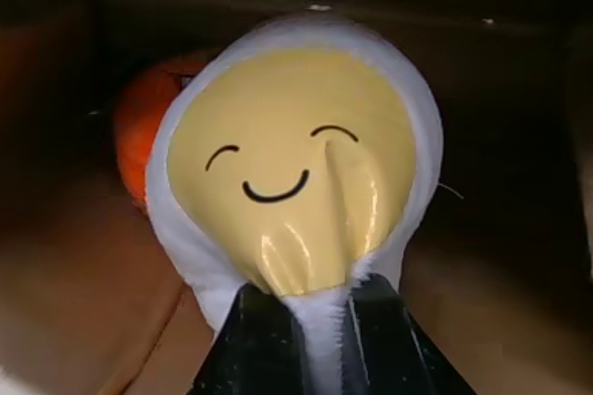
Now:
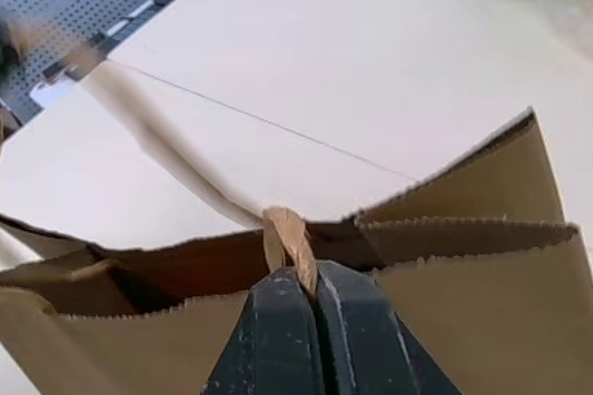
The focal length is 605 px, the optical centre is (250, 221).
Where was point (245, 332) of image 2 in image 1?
on the gripper
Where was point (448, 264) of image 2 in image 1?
moved
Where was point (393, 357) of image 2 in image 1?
on the gripper
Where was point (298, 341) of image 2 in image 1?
on the gripper
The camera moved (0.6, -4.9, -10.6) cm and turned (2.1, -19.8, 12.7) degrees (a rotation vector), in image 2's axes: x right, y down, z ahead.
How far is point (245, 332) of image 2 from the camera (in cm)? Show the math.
In image 1: it moves with the camera, so can't triangulate
Estimated depth ≈ 7.5 cm
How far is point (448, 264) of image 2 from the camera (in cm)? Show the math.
In image 1: it moved, so can't triangulate
Estimated depth ≈ 10.0 cm
